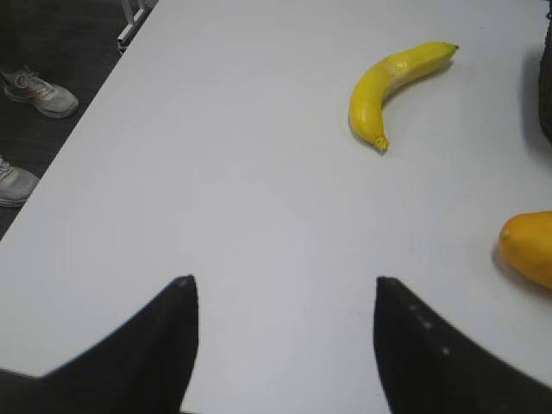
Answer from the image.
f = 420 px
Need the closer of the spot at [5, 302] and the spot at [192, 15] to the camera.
The spot at [5, 302].
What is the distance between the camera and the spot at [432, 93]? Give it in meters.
Roughly 0.512 m from the viewpoint.
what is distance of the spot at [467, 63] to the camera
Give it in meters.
Roughly 0.548 m.
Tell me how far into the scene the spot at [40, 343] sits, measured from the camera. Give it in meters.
0.325 m, roughly.
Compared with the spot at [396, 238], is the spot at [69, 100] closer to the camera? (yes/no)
no
